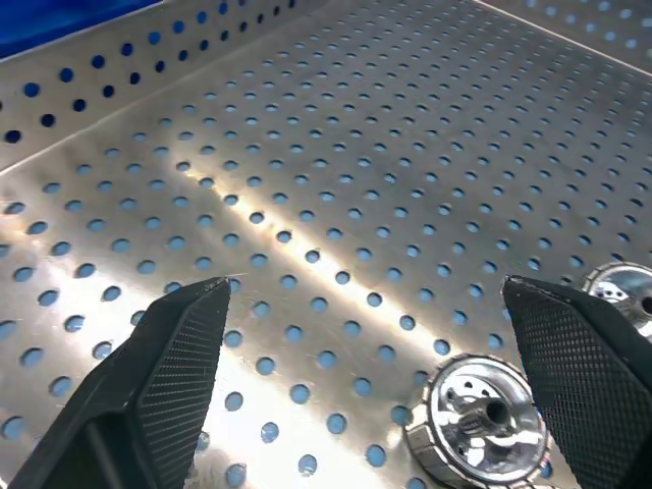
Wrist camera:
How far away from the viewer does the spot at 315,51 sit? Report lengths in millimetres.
~262 millimetres

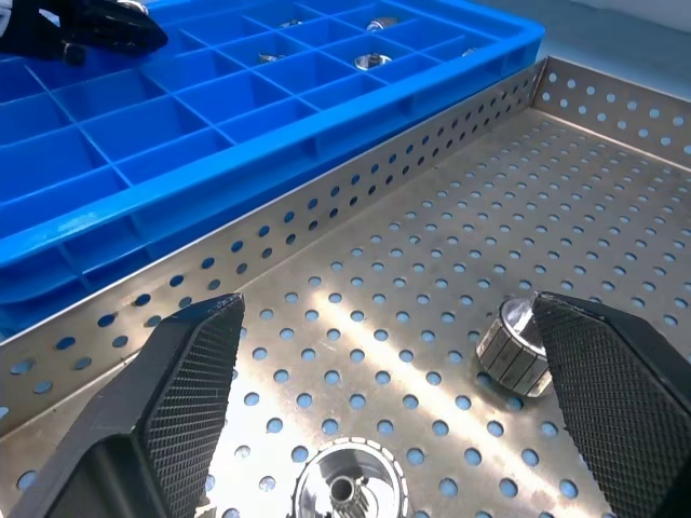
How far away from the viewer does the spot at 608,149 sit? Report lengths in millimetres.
~320 millimetres

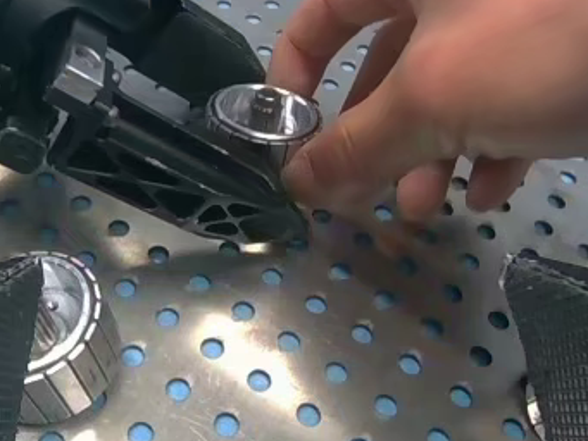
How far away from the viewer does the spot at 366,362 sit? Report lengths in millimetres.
~191 millimetres

